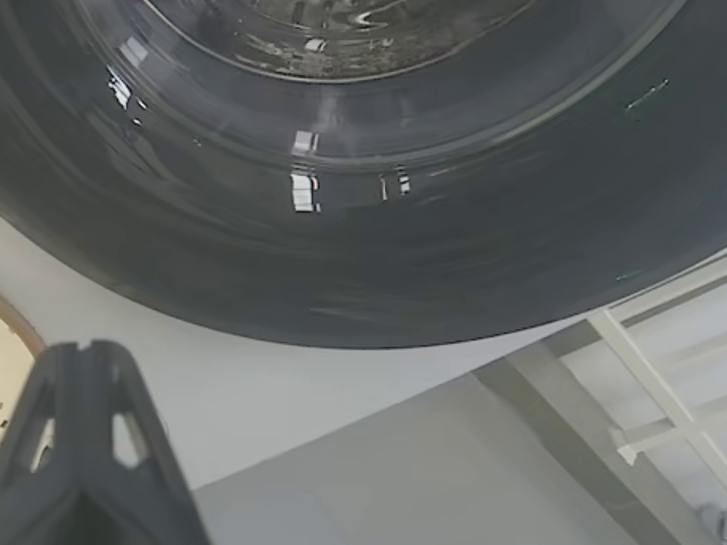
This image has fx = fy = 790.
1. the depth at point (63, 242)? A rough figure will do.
40 centimetres
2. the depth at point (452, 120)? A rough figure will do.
42 centimetres
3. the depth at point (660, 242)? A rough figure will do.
42 centimetres
